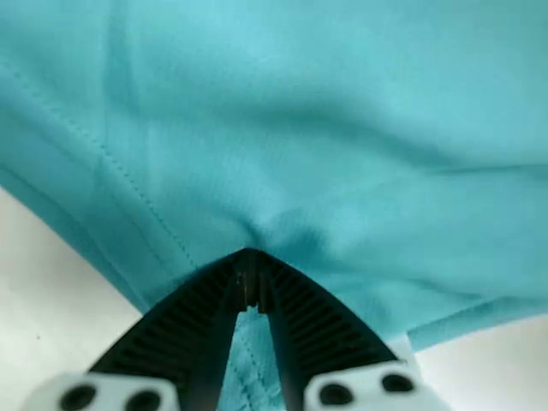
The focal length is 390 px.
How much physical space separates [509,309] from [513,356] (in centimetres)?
2.4

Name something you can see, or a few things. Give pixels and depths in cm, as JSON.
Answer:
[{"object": "teal shirt", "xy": [325, 128], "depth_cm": 11.0}]

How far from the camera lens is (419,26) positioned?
100mm

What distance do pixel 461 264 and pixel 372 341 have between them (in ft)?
0.19

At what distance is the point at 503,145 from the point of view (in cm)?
11.1

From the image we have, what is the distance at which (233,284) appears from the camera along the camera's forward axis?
0.11 meters

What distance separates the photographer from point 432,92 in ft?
0.35

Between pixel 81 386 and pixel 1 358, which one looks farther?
pixel 1 358

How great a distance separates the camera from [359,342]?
0.281ft

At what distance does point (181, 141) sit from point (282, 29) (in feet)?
0.13

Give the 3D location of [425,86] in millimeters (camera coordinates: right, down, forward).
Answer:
(41, -33, 105)

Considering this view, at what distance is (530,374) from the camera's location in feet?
0.48

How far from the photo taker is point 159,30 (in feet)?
0.32

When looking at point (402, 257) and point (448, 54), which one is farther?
point (402, 257)

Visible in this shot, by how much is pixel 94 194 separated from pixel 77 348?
0.187ft

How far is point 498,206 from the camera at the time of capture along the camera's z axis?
12.1 cm

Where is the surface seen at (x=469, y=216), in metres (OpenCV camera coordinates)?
(0.062, 0.003, 0.122)

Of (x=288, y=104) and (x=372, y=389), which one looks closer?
(x=372, y=389)
